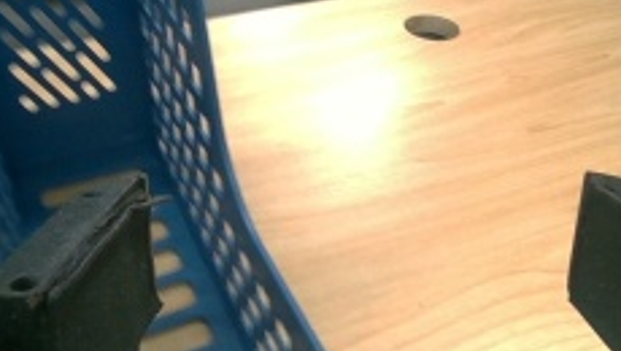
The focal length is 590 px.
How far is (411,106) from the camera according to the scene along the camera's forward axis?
42.5 centimetres

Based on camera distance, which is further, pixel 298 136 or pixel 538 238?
pixel 298 136

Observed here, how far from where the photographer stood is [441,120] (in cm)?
41.3

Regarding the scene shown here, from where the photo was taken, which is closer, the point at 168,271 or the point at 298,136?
the point at 168,271

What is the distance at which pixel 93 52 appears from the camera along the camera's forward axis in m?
0.304

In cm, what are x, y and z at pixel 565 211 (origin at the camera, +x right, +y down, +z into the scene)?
(15.1, 2.2, 34.8)

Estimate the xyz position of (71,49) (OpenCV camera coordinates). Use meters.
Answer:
(-0.123, -0.065, 0.298)

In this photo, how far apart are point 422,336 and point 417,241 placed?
0.061 m

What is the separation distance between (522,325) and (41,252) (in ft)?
0.861

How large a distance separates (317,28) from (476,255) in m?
0.270

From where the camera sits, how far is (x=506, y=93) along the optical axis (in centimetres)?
44.5

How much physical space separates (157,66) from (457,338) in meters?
0.194

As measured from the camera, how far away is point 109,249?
0.076m

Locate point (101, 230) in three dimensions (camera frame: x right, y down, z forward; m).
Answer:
(-0.027, 0.007, 0.076)

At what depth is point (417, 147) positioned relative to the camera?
388 mm

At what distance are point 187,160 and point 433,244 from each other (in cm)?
14.2

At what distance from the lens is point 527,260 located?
31.7cm

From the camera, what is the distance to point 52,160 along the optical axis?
1.081ft

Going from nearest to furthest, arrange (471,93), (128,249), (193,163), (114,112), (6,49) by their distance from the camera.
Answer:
(128,249), (193,163), (6,49), (114,112), (471,93)

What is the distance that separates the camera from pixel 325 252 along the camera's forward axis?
31.5 centimetres

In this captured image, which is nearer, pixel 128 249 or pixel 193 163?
pixel 128 249

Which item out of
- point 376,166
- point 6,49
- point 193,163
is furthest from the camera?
point 376,166

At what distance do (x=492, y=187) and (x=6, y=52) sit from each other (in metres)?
0.281
